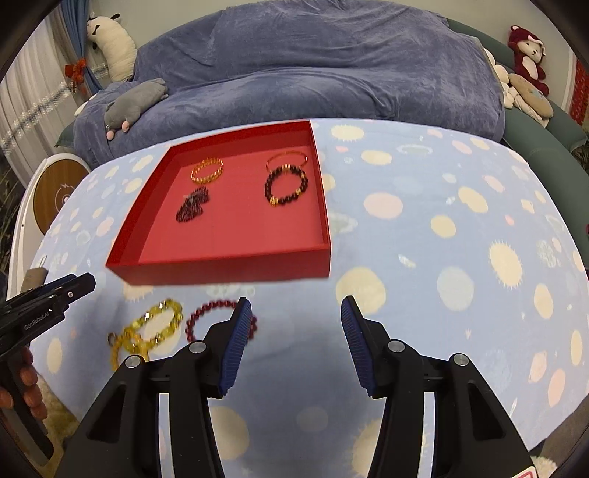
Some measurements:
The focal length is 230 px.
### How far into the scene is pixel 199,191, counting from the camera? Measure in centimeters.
29.3 cm.

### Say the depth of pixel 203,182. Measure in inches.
12.4 in.

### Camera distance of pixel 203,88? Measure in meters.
0.928 m.

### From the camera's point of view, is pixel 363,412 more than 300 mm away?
No.

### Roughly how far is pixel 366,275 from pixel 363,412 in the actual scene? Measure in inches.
4.9 in.

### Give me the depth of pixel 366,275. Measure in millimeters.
208 mm.

